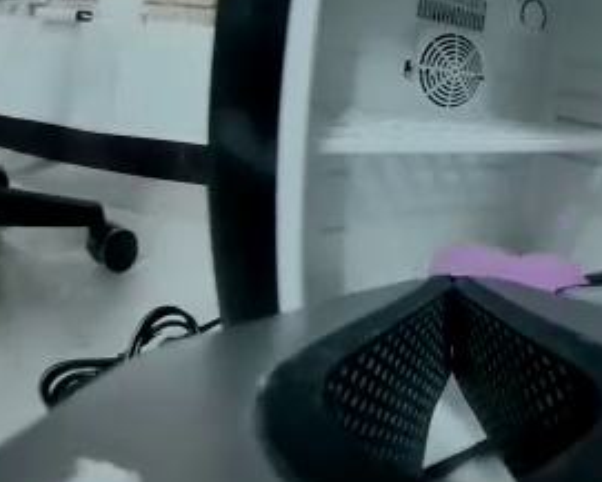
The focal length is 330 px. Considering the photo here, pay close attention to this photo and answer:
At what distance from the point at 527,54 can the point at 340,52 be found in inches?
9.59

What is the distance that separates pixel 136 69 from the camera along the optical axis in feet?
2.451

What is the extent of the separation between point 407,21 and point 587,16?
23.6cm

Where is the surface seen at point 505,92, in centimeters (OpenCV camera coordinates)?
(23.5, -16.9, 32.0)

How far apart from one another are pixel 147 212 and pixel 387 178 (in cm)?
49.6

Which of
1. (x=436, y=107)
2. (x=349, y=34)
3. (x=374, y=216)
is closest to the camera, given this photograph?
(x=349, y=34)

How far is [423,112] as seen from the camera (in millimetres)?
319

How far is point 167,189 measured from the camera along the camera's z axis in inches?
30.05

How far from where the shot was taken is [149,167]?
0.799 m

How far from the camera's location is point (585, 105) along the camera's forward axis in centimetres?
27.7

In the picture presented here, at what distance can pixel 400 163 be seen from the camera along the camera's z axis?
348 millimetres

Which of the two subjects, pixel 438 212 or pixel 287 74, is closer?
pixel 287 74

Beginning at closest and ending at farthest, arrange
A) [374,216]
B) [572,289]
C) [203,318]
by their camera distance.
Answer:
[572,289]
[374,216]
[203,318]

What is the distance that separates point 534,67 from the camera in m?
0.308

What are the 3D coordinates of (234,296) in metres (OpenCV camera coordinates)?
(-0.023, 0.019, 0.127)

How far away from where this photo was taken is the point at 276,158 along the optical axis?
0.347ft

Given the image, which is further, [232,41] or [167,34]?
[167,34]

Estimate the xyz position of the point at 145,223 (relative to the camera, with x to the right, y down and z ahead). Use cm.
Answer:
(-27.4, -1.9, 63.8)

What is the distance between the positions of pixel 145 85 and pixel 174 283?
1.646 feet

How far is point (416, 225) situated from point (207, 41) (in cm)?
63.4

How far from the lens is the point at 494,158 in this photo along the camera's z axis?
366 millimetres

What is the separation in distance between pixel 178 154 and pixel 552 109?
743 millimetres

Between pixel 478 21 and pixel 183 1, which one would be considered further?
pixel 183 1
